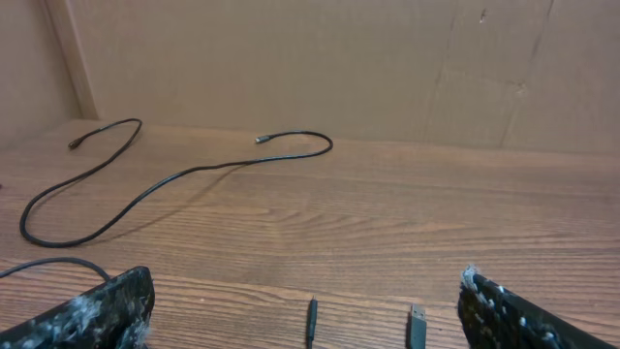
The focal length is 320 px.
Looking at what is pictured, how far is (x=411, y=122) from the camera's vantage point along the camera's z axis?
0.595 meters

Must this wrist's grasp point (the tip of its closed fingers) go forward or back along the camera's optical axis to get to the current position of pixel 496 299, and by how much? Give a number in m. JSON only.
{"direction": "back", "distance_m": 0.018}

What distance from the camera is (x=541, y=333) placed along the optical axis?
2.50 inches

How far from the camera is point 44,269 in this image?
30.9cm

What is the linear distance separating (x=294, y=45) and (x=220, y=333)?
46.4 cm

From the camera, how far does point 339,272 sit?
0.319 meters

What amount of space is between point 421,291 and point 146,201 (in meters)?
0.352

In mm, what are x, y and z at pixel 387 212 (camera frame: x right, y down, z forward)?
(98, 48, 408)

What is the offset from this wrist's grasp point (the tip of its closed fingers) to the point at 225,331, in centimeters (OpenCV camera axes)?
(-7.0, 9.5, 16.4)

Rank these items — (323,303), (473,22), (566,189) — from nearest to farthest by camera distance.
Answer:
(323,303) < (566,189) < (473,22)

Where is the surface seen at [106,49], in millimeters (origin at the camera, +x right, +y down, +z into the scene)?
(-384, -235, 583)

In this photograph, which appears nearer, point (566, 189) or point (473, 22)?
point (566, 189)

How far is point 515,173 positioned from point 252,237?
43.9 centimetres

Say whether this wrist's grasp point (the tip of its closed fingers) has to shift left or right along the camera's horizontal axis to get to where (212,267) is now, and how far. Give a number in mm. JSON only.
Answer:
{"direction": "left", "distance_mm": 100}

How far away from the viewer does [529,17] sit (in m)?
0.498

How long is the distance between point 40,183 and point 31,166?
0.231ft

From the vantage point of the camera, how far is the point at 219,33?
0.551m

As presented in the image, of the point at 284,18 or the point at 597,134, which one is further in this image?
the point at 597,134

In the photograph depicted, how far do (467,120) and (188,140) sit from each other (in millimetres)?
520

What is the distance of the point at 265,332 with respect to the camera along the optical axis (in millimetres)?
261

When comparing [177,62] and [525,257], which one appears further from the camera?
[177,62]

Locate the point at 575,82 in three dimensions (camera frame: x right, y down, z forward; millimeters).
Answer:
(456, -160, 536)

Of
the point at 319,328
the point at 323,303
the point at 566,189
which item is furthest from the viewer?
the point at 566,189

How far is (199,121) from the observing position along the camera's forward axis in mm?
635

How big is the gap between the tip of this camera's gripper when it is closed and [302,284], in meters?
0.221

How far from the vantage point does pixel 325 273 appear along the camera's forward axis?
31.7 cm

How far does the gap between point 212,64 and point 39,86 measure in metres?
0.329
